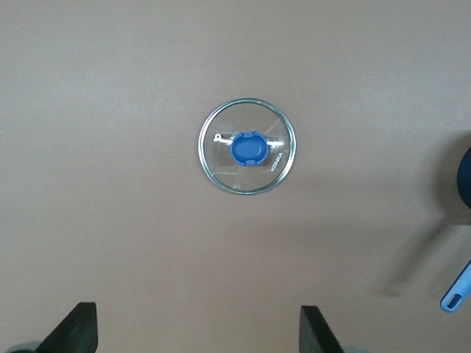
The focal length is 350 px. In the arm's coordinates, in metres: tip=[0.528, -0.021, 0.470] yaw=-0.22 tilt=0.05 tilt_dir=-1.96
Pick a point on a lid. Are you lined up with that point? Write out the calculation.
Lid: pixel (246, 142)
Where the gripper would land: (217, 193)
Gap right in the image ≈ 0.049 m
Gap up in the image ≈ 0.091 m
Image right, in the arm's axes = (cos(yaw), sin(yaw)) = (cos(-0.22), sin(-0.22)) = (0.976, -0.218)
Image up, in the arm's axes = (-sin(yaw), cos(yaw)) = (0.218, 0.976)
Move = gap right × image right + gap up × image up = 0.049 × (0.976, -0.218) + 0.091 × (0.218, 0.976) = (0.068, 0.078) m
Target = tip + move = (0.528, -0.021) + (0.068, 0.078) = (0.596, 0.057) m
Length of the move = √(0.068² + 0.078²) = 0.103 m
Lined up (within 0.02 m)? 0.103 ≥ 0.02, so no
